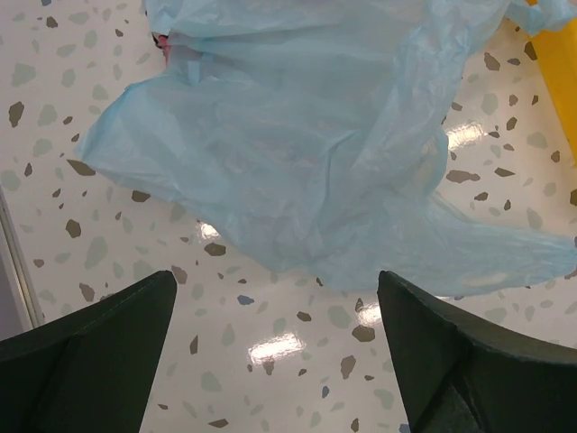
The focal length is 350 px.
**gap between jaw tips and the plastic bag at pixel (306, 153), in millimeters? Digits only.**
121

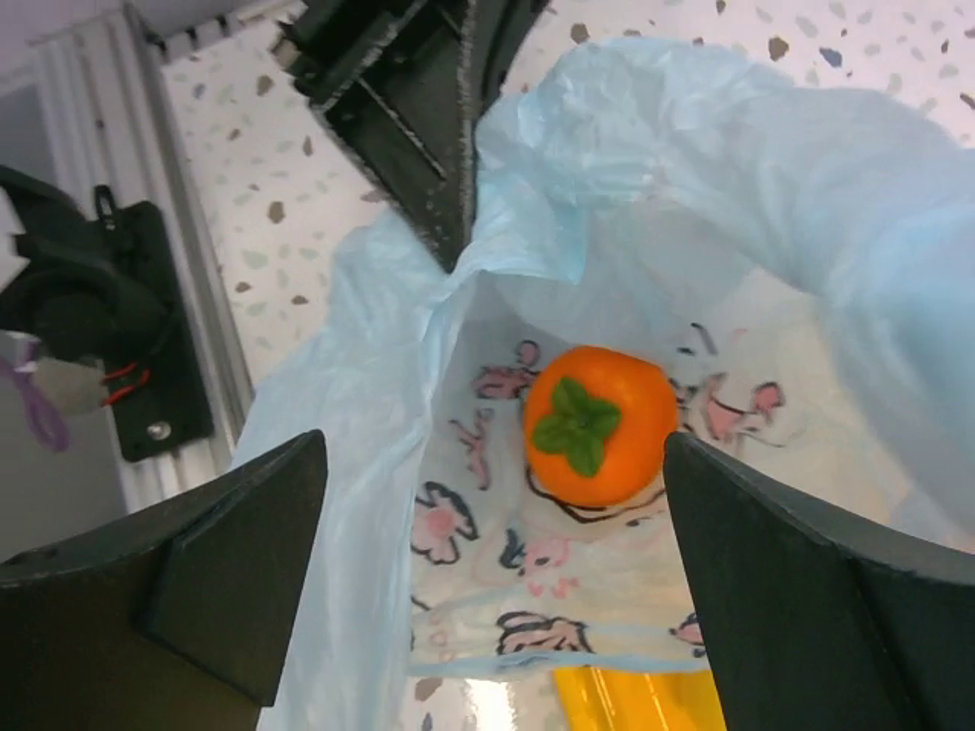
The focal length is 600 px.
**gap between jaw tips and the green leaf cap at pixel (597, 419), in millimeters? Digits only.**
160

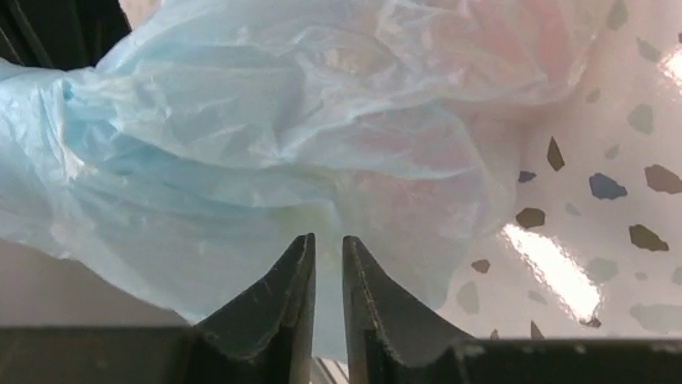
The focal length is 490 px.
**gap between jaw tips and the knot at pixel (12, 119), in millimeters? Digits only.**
90

